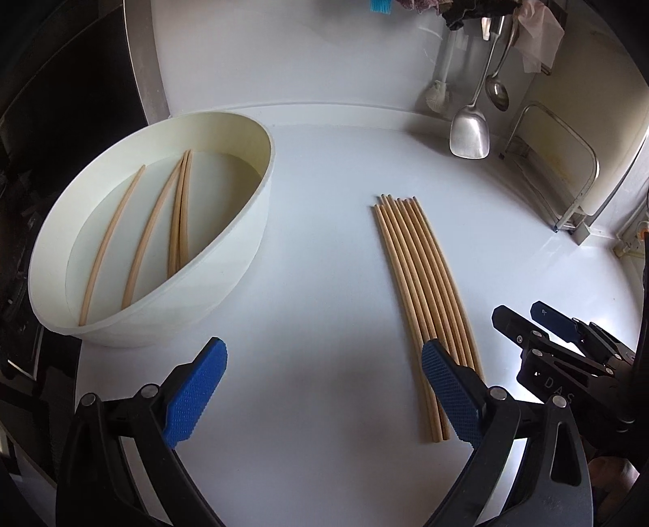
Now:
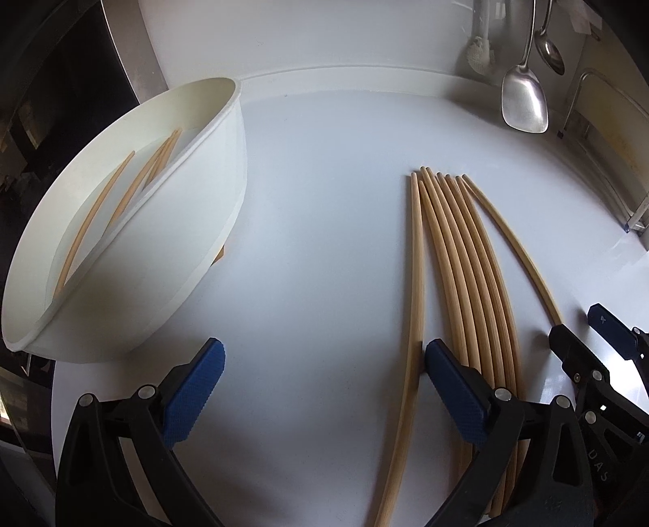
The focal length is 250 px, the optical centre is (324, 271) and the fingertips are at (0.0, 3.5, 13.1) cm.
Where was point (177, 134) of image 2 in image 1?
[190, 155]
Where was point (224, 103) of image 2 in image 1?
[239, 136]
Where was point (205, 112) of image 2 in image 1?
[215, 139]
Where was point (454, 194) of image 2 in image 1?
[410, 215]
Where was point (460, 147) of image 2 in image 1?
[413, 177]
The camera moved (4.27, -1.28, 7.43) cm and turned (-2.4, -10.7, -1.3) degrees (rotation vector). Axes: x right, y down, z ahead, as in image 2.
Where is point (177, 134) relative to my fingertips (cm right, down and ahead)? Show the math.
In image 1: (190, 155)
Lens distortion: too large to triangulate
Estimated depth ≈ 21.0 cm
Right of the camera ≈ -16.2 cm
Down from the camera ≈ -15.1 cm
Offset = (right, down, depth) − fingertips = (-16.2, -15.1, 21.0) − (0.0, 3.5, 13.1) = (-16.2, -18.6, 7.9) cm
Would the fingertips close on that exact spot? no
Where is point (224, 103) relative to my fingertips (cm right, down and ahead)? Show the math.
In image 1: (239, 136)
Lens distortion: too large to triangulate
Estimated depth ≈ 16.8 cm
Right of the camera ≈ -8.7 cm
Down from the camera ≈ -14.6 cm
Offset = (right, down, depth) − fingertips = (-8.7, -14.6, 16.8) − (0.0, 3.5, 13.1) = (-8.7, -18.1, 3.7) cm
Would the fingertips close on that exact spot? no
